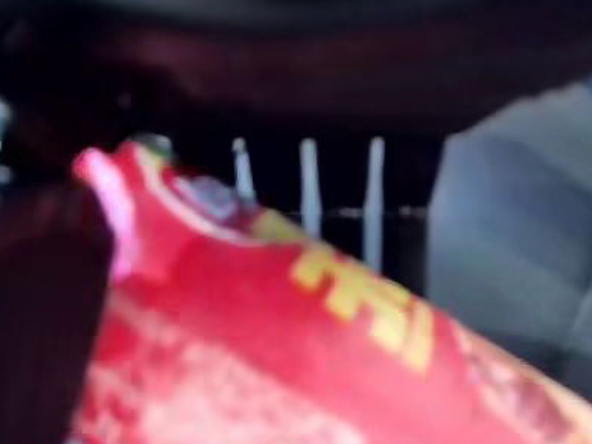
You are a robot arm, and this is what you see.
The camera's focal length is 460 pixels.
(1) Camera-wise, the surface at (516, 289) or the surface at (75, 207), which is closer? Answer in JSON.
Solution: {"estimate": "surface at (75, 207)"}
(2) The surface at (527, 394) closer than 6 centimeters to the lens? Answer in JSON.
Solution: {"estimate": false}
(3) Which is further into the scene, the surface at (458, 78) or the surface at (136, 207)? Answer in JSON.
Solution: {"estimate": "surface at (136, 207)"}
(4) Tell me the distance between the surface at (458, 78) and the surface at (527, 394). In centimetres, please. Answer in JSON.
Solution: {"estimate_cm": 7.0}
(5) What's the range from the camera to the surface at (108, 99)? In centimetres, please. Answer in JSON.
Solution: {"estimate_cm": 8.8}
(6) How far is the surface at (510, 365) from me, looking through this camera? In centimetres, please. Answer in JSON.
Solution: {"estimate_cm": 10.2}
